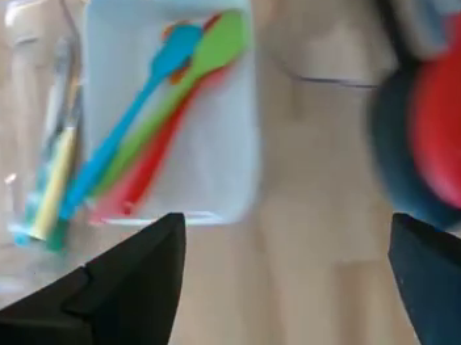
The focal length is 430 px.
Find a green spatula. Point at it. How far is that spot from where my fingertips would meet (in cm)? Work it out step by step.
Where the fingertips would meet: at (288, 231), depth ≈ 11.0 cm
Green spatula: at (223, 43), depth ≈ 36.8 cm
Forward = object depth - fingertip depth = 36.8 - 11.0 = 25.8 cm
Right of the fingertips ≈ -3.2 cm
Down from the fingertips ≈ -11.7 cm
Straight-line distance = sqrt(forward^2 + right^2 + down^2) = sqrt(25.8^2 + (-3.2)^2 + (-11.7)^2) = 28.5 cm
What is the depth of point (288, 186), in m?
0.378
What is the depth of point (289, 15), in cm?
38.4
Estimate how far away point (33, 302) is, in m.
0.063
